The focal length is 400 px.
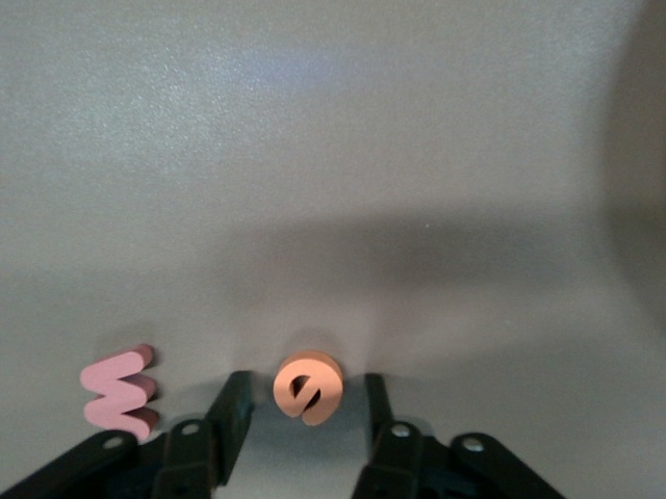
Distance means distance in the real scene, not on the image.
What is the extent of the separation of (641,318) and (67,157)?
0.709 ft

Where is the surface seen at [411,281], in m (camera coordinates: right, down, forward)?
(0.028, 0.011, 0.147)

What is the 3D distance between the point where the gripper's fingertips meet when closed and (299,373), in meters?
0.022

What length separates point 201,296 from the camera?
149mm

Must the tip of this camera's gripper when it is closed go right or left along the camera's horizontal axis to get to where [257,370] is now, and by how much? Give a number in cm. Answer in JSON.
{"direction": "left", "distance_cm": 1.9}

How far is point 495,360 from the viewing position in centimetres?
15.2

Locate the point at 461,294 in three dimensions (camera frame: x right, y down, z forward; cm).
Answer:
(4.6, 1.6, 14.7)

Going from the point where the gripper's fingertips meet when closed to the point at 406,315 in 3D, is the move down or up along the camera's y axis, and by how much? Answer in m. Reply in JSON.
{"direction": "up", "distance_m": 0.036}

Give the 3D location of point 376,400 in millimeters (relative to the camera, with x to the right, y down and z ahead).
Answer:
(14, 50, 134)

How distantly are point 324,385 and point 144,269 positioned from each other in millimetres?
79

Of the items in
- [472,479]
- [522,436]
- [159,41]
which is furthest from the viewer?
[522,436]

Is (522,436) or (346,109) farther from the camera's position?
(522,436)

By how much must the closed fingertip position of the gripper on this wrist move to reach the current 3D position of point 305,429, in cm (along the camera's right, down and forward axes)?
(-0.1, 1.1, -0.6)

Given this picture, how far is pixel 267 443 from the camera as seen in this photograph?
159 mm

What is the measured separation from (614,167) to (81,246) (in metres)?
0.192

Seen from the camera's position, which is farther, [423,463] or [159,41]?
[159,41]

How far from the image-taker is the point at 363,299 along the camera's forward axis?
0.148 metres

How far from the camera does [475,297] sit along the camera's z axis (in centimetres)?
14.8

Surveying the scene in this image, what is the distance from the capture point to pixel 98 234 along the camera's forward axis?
145mm

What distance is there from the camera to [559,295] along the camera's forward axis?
147 mm

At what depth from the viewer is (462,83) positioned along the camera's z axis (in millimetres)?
135

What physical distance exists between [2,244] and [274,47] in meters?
0.122

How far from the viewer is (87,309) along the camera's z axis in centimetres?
15.0

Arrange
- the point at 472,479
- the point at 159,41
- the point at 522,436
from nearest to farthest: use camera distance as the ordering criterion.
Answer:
the point at 472,479 → the point at 159,41 → the point at 522,436

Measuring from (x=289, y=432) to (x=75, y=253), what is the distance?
10.6 centimetres

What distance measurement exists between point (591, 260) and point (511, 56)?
77 millimetres

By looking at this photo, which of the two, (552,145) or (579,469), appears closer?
(552,145)
